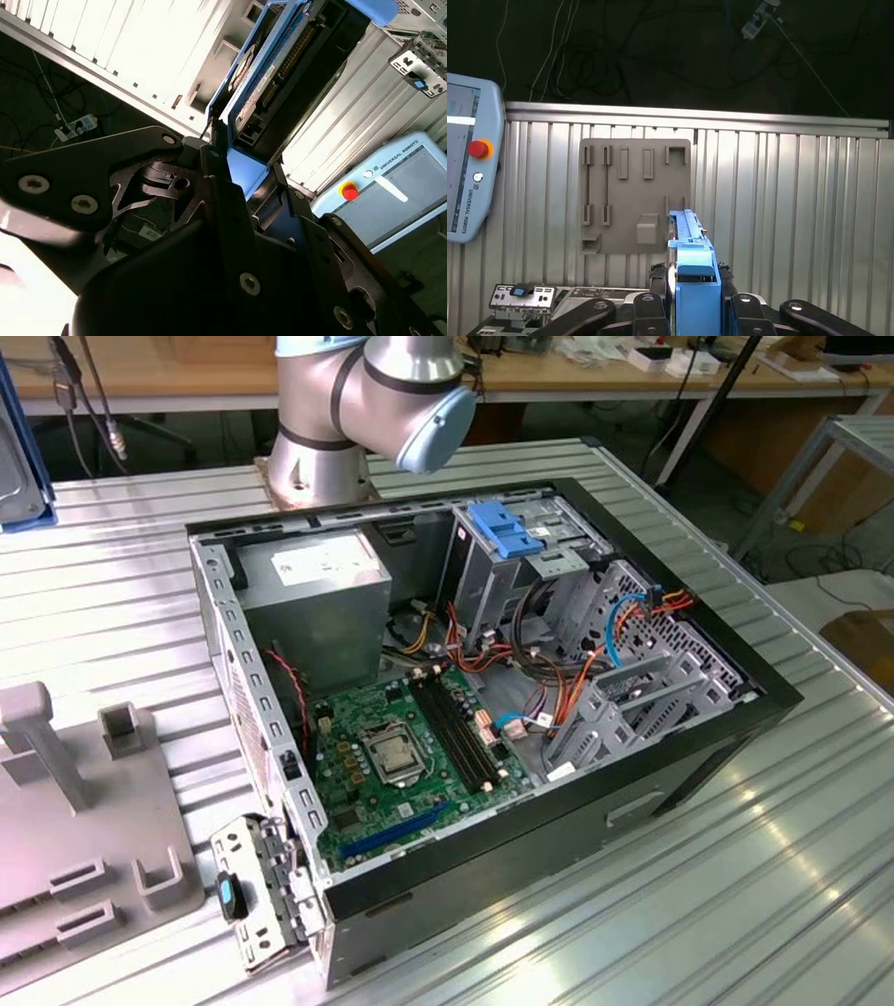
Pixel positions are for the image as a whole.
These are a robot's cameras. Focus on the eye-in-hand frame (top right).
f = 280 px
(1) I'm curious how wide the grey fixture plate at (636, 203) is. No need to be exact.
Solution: About 20 cm
